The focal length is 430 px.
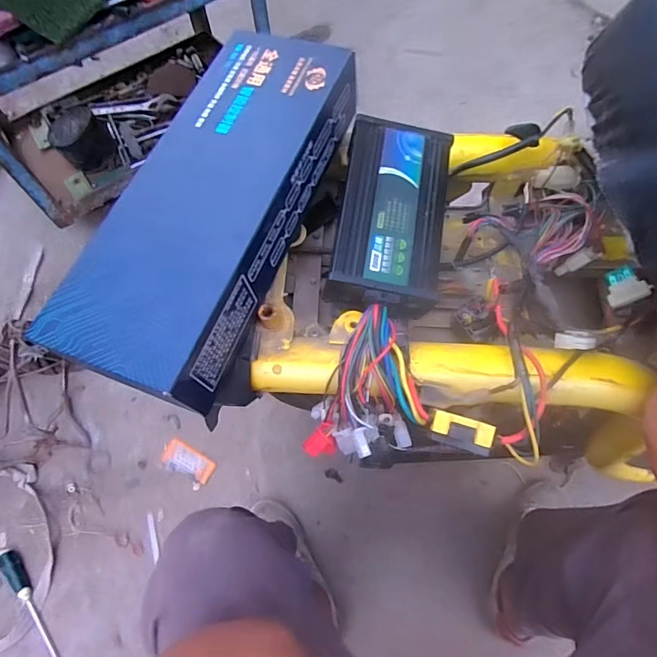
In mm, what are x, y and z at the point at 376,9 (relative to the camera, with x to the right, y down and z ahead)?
(154, -1026, 1394)

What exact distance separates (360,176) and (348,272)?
0.278 ft

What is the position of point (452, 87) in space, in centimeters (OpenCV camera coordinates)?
(35.6, -69.5, 124.9)

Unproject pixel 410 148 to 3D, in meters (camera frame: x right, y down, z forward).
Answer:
(0.068, -0.149, 0.358)

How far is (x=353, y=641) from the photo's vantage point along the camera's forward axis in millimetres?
733

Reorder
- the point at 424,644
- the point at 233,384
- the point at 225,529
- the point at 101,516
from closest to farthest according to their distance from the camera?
1. the point at 233,384
2. the point at 225,529
3. the point at 424,644
4. the point at 101,516

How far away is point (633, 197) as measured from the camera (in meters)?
0.238

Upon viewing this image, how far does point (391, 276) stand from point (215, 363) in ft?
0.470

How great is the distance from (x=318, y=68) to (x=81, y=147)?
0.921 metres

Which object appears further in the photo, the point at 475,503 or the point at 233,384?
the point at 475,503

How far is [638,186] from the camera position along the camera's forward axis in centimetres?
23.5

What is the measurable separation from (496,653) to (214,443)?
615mm

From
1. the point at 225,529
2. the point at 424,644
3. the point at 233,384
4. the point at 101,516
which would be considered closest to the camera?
the point at 233,384

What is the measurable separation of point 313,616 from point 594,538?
0.274 meters

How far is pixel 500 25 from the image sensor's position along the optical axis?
123.8 centimetres

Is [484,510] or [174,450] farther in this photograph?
[174,450]

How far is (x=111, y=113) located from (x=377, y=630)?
1.319 meters

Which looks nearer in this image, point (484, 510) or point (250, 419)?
point (484, 510)

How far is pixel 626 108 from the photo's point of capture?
255 millimetres

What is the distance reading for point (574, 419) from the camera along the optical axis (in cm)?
66.2

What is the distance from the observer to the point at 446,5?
1343 mm

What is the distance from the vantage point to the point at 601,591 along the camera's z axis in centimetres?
38.7

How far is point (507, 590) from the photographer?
68.2 centimetres
